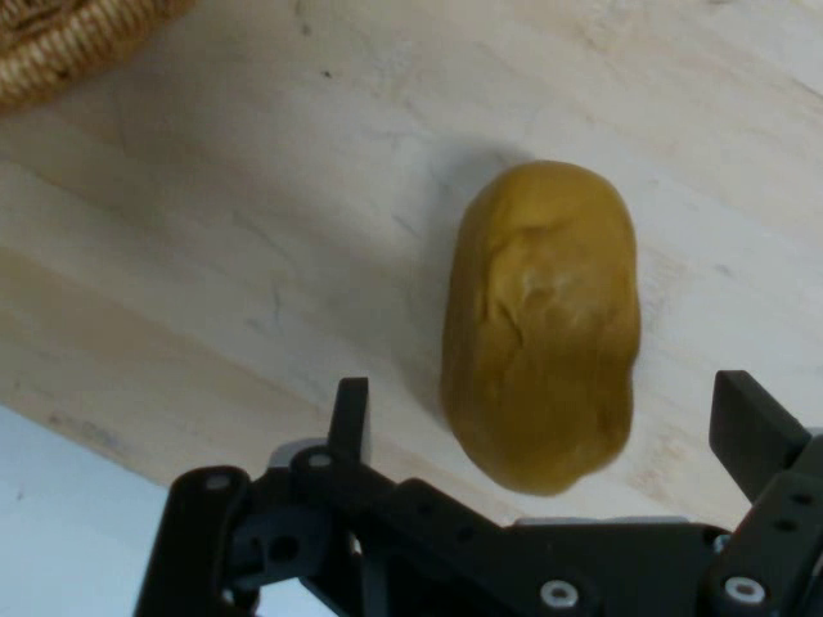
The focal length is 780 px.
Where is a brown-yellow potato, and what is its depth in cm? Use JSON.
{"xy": [543, 323], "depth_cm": 20.2}
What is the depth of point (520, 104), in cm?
24.5
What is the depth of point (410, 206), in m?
0.241
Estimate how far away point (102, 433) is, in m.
0.233
